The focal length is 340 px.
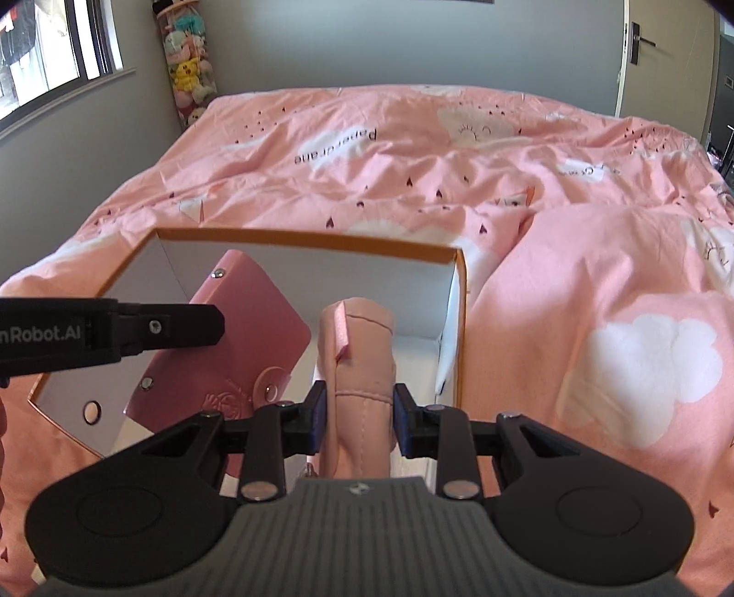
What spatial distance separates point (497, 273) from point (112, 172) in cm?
184.2

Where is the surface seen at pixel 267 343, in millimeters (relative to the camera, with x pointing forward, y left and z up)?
(186, 53, -18)

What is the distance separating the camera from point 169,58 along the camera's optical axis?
4.445ft

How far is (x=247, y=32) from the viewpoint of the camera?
145.0 centimetres

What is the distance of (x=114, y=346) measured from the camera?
0.084 meters

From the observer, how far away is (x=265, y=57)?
5.126 feet

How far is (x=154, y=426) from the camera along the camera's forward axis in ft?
0.410

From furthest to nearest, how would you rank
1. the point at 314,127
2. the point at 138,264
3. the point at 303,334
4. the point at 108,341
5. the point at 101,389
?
the point at 314,127 → the point at 138,264 → the point at 101,389 → the point at 303,334 → the point at 108,341

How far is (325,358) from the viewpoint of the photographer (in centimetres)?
14.4

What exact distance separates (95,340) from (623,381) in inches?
12.27

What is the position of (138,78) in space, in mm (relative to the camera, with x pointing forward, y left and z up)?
(1257, 1244, 1286)

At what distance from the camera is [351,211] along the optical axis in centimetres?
42.2

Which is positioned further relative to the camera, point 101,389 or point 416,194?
point 416,194

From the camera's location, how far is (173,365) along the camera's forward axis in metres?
0.138

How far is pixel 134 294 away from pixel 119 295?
0.072ft

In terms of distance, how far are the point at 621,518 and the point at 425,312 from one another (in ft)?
0.905

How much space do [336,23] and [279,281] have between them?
1.886 metres

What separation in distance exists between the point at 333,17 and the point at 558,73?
126.4 centimetres

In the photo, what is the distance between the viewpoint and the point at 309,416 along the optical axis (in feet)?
0.329

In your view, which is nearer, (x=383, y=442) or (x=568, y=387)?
(x=383, y=442)

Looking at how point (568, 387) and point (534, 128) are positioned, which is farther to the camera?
point (534, 128)

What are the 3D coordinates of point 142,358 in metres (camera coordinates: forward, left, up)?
(0.309, 0.236, -0.052)

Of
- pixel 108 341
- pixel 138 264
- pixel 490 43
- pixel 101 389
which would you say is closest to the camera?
pixel 108 341
